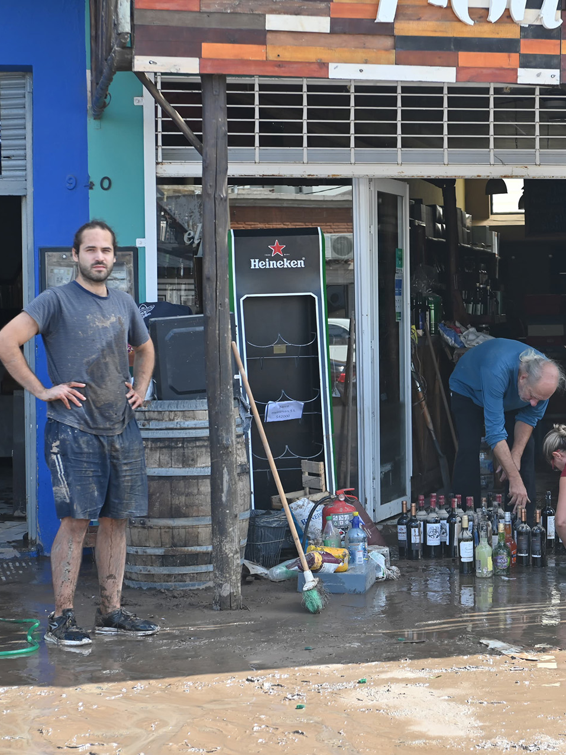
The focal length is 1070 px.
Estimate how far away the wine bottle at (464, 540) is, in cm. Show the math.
Edge pixels: (465, 514), (465, 574)
Physical size ≈ 37.5 cm
Size in the image = 574 - 514 = 60 px
Distance = focal length * physical size / size in the image = 1070 * 37.5 / 60 = 668.8 cm
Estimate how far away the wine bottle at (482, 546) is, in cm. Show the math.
Edge pixels: (482, 521), (484, 577)
Physical size ≈ 34.3 cm
Size in the image = sqrt((484 - 482)^2 + (577 - 521)^2) = 56 px
Distance = focal length * physical size / size in the image = 1070 * 34.3 / 56 = 655.4 cm
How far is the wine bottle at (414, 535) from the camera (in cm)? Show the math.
Edge pixels: (414, 503), (415, 560)
Physical size ≈ 37.9 cm
Size in the image = sqrt((415 - 414)^2 + (560 - 503)^2) = 57 px
Distance = focal length * physical size / size in the image = 1070 * 37.9 / 57 = 711.5 cm
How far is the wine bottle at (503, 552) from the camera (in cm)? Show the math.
Edge pixels: (501, 523), (501, 575)
Physical size ≈ 33.0 cm
Size in the image = 575 - 523 = 52 px
Distance = focal length * physical size / size in the image = 1070 * 33.0 / 52 = 679.0 cm
